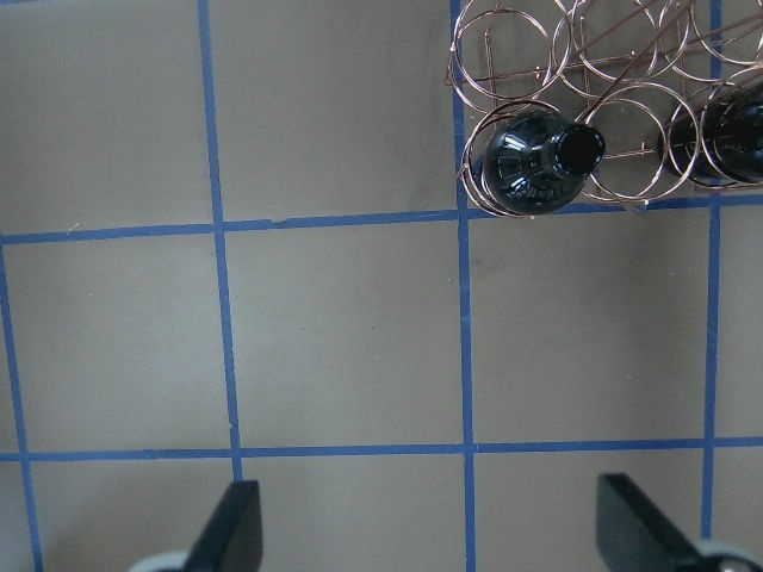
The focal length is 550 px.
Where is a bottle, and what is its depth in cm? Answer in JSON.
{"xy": [537, 163], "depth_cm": 34.8}
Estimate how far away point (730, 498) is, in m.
0.556
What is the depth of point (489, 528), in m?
0.576
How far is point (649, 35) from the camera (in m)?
0.509
